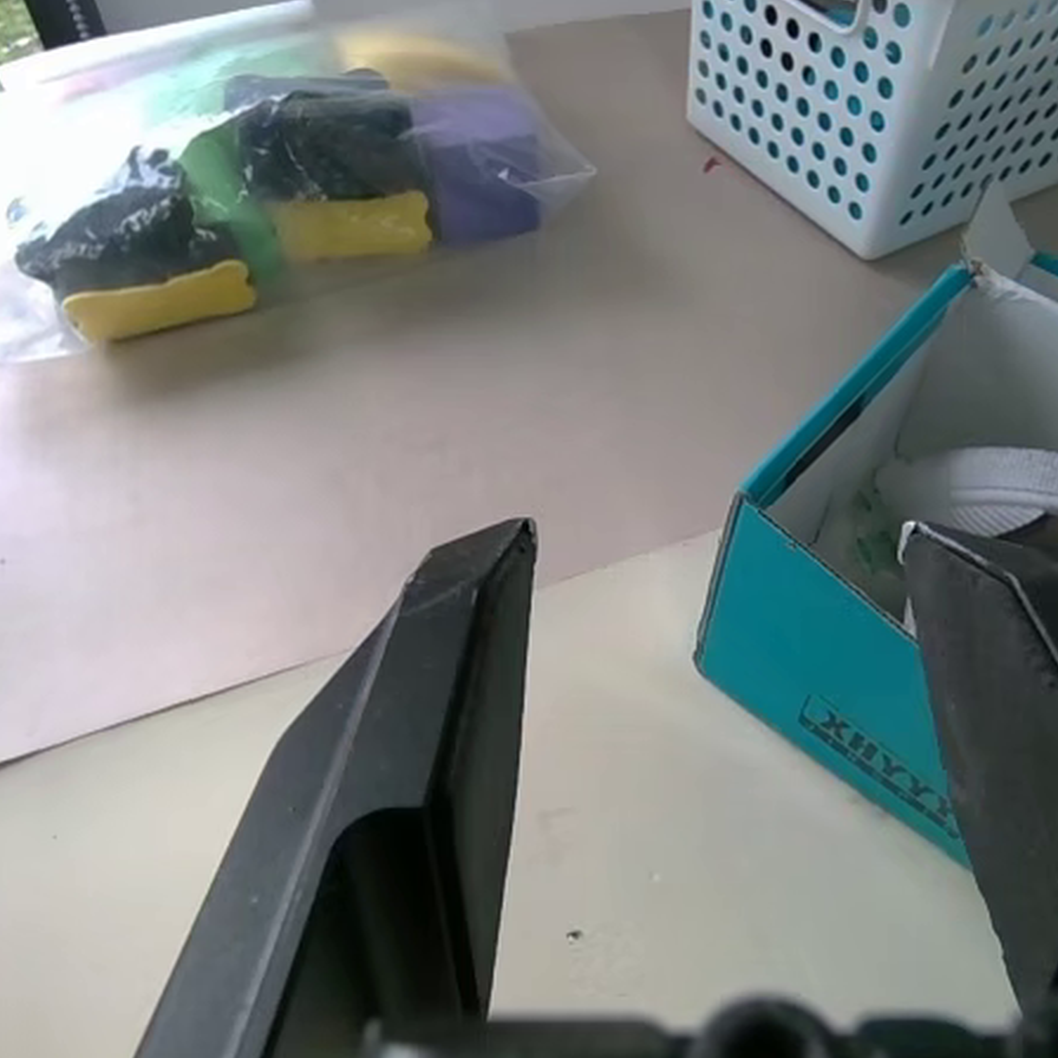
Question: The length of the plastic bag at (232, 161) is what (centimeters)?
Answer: 22.8 cm

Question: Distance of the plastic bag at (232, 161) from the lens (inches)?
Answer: 14.6 in

